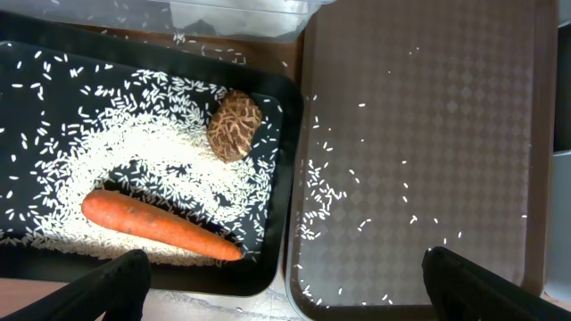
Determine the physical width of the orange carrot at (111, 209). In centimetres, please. approximately 2.4 cm
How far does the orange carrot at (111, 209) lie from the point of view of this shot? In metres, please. approximately 0.228 m
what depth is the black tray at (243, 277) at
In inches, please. approximately 10.4 in
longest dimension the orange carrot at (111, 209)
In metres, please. approximately 0.127 m
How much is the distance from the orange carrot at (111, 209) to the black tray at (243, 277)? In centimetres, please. approximately 12.5 cm
